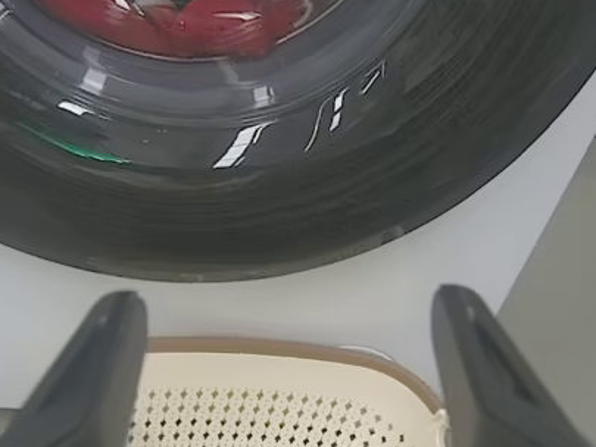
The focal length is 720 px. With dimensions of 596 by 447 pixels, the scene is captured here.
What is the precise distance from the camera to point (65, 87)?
442 millimetres

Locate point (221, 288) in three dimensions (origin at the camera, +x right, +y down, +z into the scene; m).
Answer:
(-0.057, 0.051, 0.542)

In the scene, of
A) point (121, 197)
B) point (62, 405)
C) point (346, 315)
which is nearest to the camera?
point (62, 405)

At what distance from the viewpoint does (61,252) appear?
45.9cm

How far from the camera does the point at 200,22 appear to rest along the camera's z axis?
0.51 meters

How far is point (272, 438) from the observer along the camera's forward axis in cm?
61.6

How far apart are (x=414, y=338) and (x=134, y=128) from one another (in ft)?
0.98

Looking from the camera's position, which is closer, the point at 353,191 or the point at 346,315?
the point at 353,191

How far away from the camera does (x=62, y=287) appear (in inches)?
20.81

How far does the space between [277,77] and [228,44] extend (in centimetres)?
5.4

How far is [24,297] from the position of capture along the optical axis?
1.742ft

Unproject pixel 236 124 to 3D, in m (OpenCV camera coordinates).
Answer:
(-0.039, -0.063, 0.461)

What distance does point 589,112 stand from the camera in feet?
1.60

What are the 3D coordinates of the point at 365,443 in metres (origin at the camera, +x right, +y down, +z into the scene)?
(0.059, 0.190, 0.612)

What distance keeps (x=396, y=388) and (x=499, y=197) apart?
0.18 m

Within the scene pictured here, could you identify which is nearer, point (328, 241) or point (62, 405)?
point (62, 405)

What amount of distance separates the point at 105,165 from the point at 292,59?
0.475 ft

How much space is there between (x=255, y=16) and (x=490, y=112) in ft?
0.59

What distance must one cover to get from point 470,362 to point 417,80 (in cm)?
35.5

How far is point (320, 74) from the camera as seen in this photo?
46.7 centimetres

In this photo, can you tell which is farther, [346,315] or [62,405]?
[346,315]

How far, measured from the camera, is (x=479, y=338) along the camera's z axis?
0.09 m

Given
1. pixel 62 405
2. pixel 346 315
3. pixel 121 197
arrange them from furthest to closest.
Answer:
1. pixel 346 315
2. pixel 121 197
3. pixel 62 405
